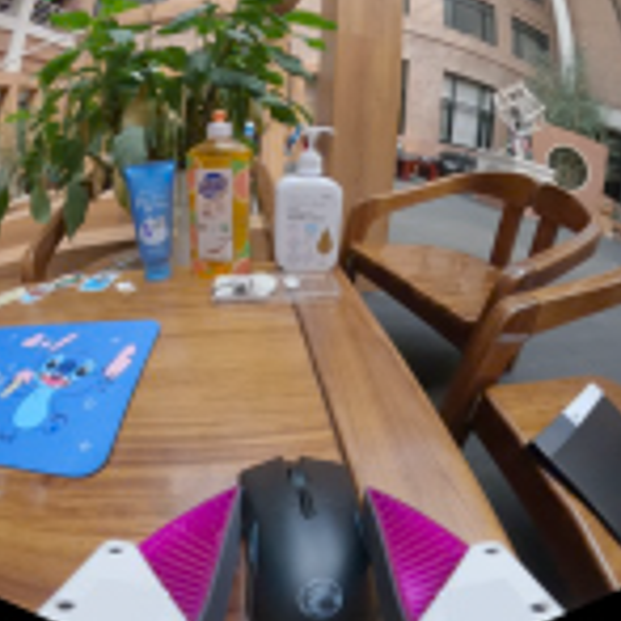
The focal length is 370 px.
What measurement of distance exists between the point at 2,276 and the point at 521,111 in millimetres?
6756

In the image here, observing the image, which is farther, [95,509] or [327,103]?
[327,103]

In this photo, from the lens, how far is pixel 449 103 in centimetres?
729.4

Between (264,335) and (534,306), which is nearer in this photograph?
(264,335)

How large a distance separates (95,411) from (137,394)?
0.039 metres

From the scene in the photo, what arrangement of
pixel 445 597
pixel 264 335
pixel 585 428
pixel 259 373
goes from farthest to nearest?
pixel 585 428 > pixel 264 335 > pixel 259 373 > pixel 445 597

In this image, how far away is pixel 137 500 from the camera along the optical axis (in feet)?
0.597

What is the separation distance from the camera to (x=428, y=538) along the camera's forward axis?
0.339ft

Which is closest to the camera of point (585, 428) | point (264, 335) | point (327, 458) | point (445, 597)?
point (445, 597)

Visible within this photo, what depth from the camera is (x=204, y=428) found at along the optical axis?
24.3 cm

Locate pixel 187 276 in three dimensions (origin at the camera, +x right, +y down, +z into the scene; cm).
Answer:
(-16.7, -4.9, 48.8)

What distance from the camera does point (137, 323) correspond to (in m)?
0.363

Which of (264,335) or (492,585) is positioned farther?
(264,335)

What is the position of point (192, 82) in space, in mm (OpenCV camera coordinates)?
(-239, -489, 635)

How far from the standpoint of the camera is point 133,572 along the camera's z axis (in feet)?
0.246

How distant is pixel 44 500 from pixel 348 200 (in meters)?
1.561

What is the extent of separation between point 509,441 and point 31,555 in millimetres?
588

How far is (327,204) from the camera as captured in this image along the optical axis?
0.461 meters

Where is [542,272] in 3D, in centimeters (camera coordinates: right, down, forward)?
(51.0, -10.0, 69.6)

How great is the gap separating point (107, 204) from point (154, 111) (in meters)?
1.131

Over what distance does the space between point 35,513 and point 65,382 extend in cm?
13.7

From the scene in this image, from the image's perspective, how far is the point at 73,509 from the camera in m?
0.166

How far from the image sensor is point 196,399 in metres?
0.271
